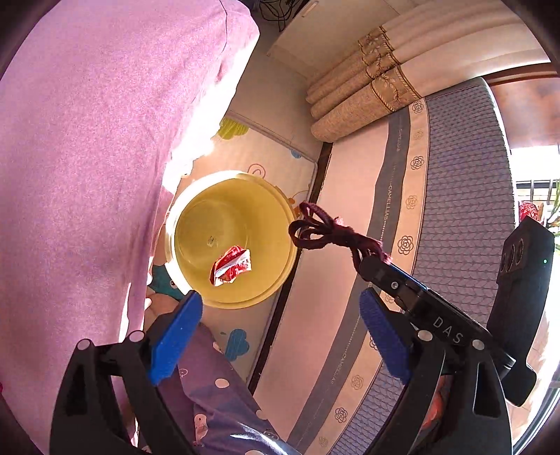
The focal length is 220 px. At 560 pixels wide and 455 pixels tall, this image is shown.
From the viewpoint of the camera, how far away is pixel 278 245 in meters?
0.544

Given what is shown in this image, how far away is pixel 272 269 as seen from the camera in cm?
51.9

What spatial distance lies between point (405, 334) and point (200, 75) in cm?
26.6

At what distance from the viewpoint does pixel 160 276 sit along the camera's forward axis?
59.2 centimetres

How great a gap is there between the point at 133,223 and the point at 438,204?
1.571ft

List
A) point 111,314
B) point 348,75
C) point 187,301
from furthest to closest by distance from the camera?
point 348,75 > point 111,314 > point 187,301

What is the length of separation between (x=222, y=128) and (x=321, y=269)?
57.5 cm

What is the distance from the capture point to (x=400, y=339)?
2.67 inches

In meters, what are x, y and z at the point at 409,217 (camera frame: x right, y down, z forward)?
(0.265, -0.034, 0.388)

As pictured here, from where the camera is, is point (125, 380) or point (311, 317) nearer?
point (125, 380)

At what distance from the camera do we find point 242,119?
27.75 inches

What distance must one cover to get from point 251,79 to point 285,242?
27.53 inches

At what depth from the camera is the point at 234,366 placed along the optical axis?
2.292 ft

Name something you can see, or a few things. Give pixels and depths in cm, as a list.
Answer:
- patterned mattress (462, 182): 29.5 cm
- yellow round bin (196, 224): 62.9 cm

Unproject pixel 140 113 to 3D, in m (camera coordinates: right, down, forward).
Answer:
(-0.120, -0.102, 0.134)

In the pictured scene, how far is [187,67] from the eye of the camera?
15.0 cm

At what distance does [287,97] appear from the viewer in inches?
31.10

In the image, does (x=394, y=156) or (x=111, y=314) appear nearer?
(x=111, y=314)
